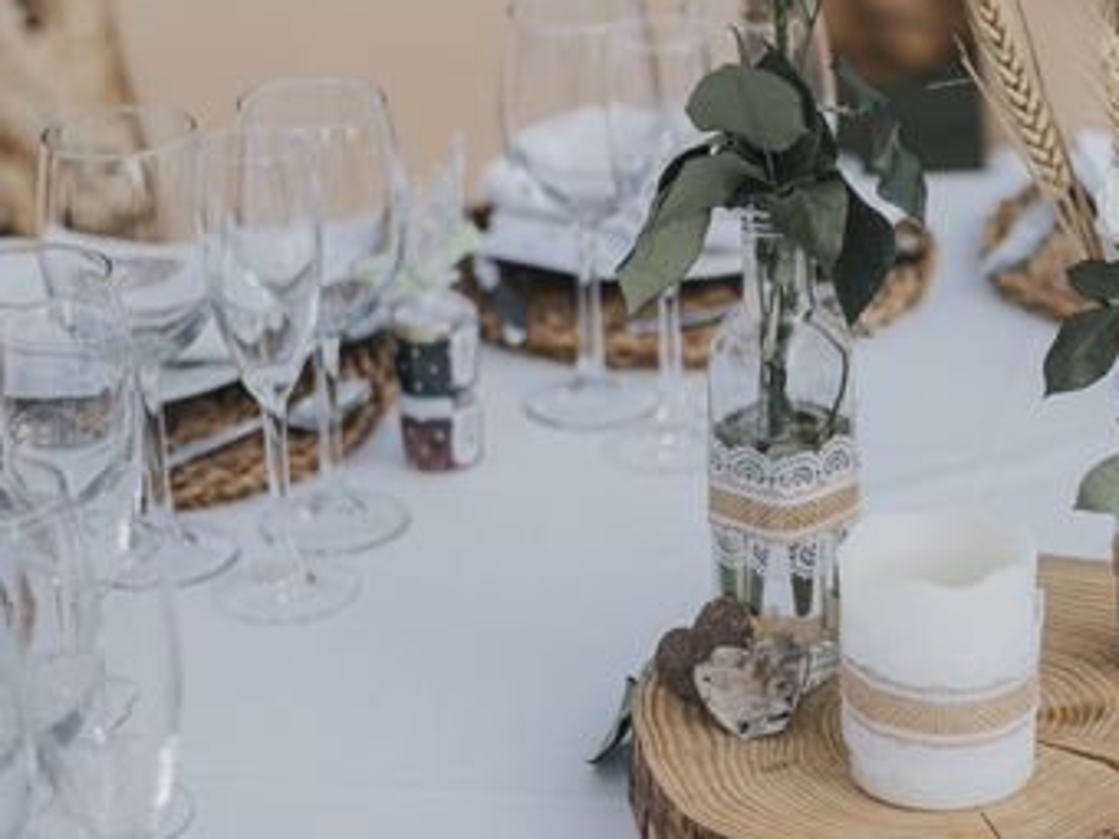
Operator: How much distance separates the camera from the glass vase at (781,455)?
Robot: Approx. 1.91 m.
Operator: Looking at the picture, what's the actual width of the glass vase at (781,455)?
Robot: Approx. 0.06 m.
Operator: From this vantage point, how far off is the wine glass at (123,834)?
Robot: Approx. 1.67 m.
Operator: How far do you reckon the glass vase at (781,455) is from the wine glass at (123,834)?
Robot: Approx. 0.36 m.
